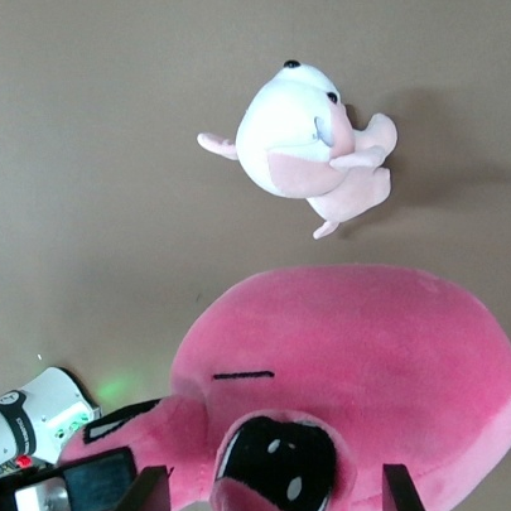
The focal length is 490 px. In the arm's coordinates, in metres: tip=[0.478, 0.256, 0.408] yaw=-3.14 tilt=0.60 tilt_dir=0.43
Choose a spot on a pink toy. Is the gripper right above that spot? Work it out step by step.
Pink toy: pixel (319, 375)
Where the gripper would land: (297, 458)
Gap right in the image ≈ -0.015 m (as if seen from straight overhead; perspective puts the point's pixel right of the landing spot)
Gap up in the image ≈ 0.010 m
Image right, in the arm's axes = (cos(yaw), sin(yaw)) = (cos(-3.14), sin(-3.14)) = (-1.000, -0.002)
Image up, in the arm's axes = (-sin(yaw), cos(yaw)) = (0.002, -1.000)
Move = gap right × image right + gap up × image up = -0.015 × (-1.000, -0.002) + 0.010 × (0.002, -1.000) = (0.015, -0.010) m
New position = tip + move = (0.478, 0.256) + (0.015, -0.010) = (0.493, 0.246) m
Distance to move = √(0.015² + (-0.010)²) = 0.018 m
Lined up (within 0.02 m)? 0.018 < 0.02, so yes
